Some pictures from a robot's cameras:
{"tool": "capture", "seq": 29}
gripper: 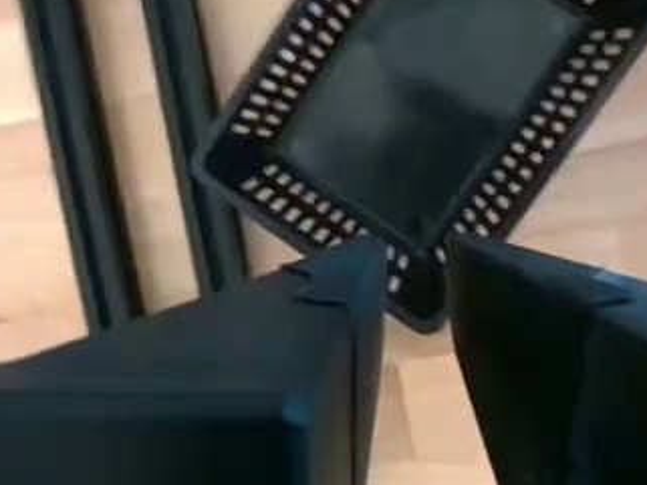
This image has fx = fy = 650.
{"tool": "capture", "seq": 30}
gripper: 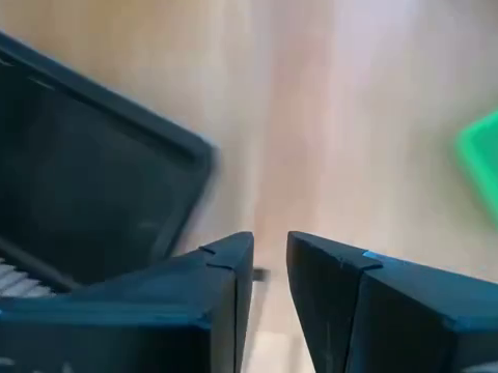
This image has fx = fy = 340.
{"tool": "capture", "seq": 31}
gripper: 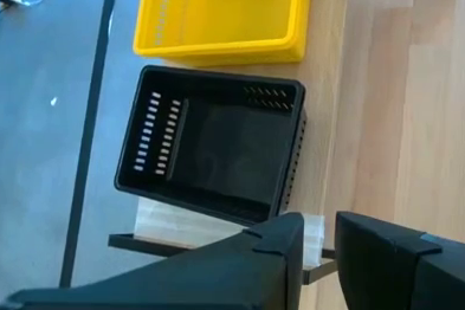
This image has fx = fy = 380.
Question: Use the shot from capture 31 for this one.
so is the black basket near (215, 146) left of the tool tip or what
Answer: Yes

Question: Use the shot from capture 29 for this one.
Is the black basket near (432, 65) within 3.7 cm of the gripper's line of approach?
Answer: Yes

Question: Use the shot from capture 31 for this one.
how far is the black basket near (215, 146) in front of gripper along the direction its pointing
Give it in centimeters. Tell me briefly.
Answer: The black basket near (215, 146) is 26.0 cm ahead.

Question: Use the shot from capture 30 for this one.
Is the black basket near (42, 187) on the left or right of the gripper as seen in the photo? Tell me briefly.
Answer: Going by the photo, left.

